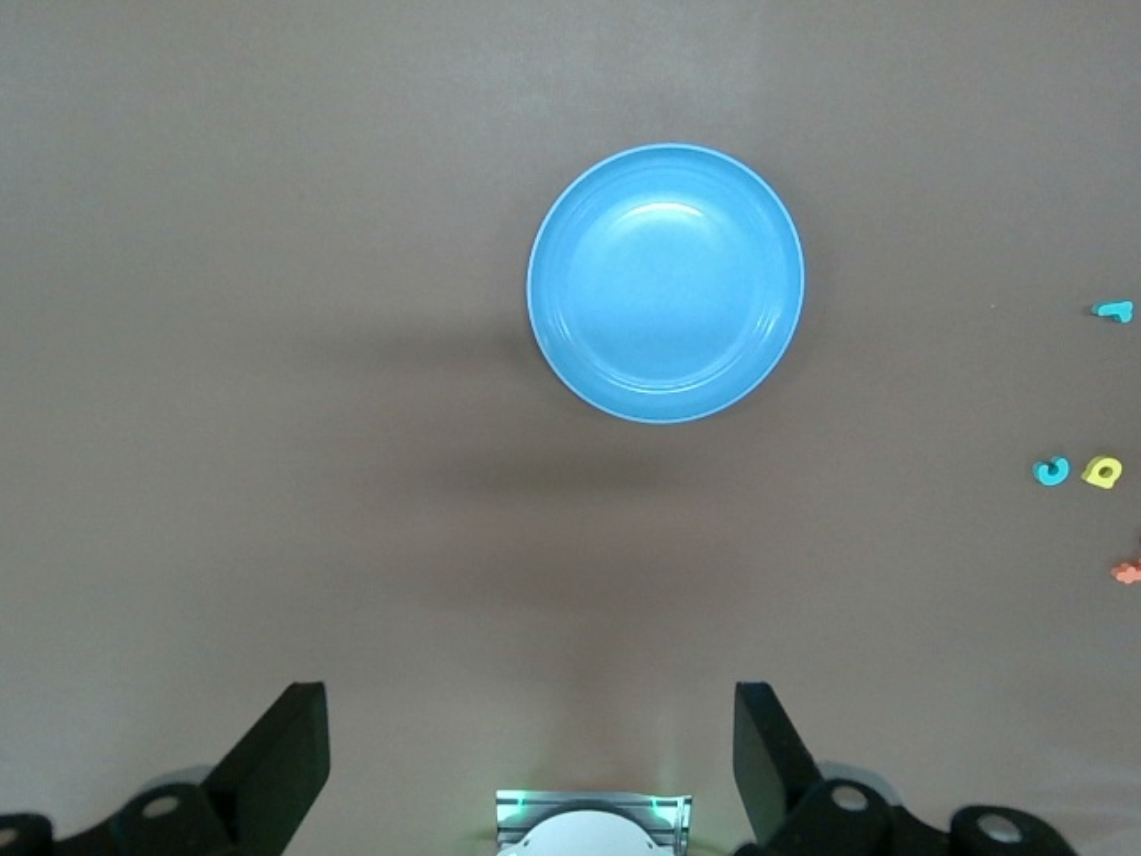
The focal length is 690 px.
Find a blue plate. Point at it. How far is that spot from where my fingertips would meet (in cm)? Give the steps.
Where the fingertips would meet: pixel (532, 697), depth ≈ 16.4 cm
Blue plate: pixel (665, 282), depth ≈ 50.8 cm
Ahead = object depth − fingertip depth = 50.8 − 16.4 = 34.4 cm
Right of the fingertips ≈ 7.6 cm
Down from the fingertips ≈ -17.5 cm
Distance = √(ahead² + right² + down²) = √(34.4² + 7.6² + (-17.5)²) = 39.3 cm
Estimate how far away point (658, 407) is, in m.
0.53
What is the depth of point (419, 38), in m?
0.46
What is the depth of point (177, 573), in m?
0.59
